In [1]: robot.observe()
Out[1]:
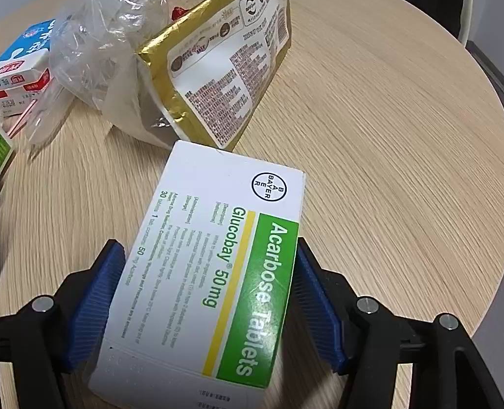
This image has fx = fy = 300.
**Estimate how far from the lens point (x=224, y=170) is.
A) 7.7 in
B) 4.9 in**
B

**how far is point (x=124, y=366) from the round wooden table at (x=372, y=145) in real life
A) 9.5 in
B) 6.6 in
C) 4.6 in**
B

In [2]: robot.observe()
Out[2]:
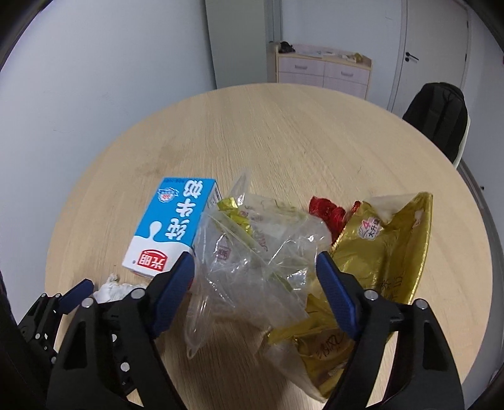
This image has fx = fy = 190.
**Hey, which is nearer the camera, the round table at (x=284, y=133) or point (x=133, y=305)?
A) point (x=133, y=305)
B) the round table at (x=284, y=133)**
A

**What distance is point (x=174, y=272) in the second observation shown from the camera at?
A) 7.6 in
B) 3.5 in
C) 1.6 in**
B

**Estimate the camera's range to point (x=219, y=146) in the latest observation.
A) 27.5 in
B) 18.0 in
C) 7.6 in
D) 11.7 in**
D

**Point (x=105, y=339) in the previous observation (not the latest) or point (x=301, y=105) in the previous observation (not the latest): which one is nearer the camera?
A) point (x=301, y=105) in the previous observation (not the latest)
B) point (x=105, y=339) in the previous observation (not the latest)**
B

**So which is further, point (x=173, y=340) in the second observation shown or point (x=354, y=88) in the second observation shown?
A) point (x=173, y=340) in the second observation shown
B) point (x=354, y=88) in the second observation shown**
B

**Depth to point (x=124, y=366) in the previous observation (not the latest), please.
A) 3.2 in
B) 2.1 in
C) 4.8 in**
A

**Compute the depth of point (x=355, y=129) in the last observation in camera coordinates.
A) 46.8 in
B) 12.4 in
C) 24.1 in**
B

